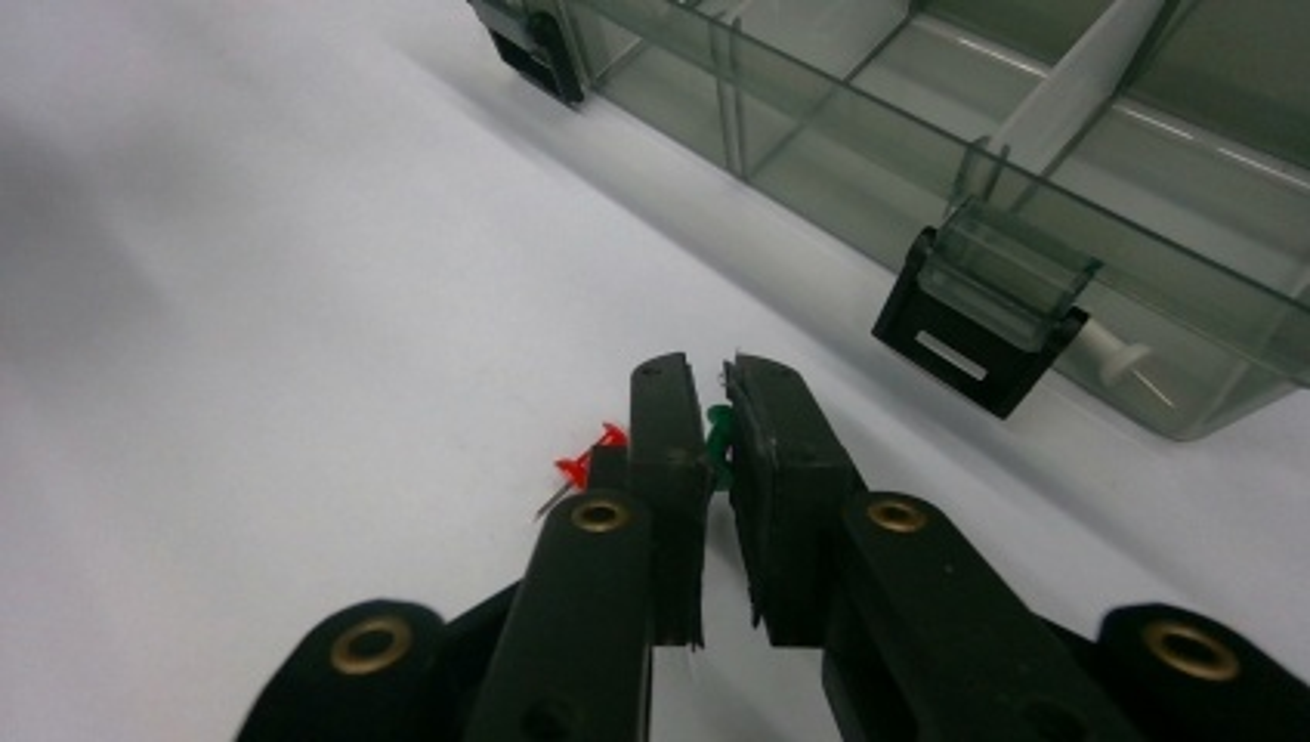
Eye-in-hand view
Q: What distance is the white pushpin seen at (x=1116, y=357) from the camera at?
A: 4.0 inches
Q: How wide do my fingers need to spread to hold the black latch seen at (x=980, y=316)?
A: 1.0 inches
